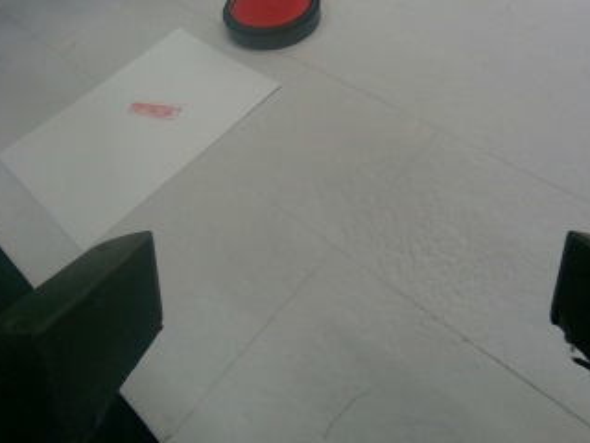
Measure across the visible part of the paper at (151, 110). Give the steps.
True size ≈ 14.6 cm
Edge pixels: (41, 203), (219, 53)
Size in the image = √((219 - 41)² + (203 - 53)²) = 233 px
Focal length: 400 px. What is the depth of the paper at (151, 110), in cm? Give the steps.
Distance from the camera = focal length × true size / size in the image = 400 × 14.6 / 233 = 25.1 cm
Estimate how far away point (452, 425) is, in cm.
14.9
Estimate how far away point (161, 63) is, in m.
0.276
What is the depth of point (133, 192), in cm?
22.0
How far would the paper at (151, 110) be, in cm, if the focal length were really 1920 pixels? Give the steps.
Distance from the camera = focal length × true size / size in the image = 1920 × 14.6 / 233 = 120.3 cm
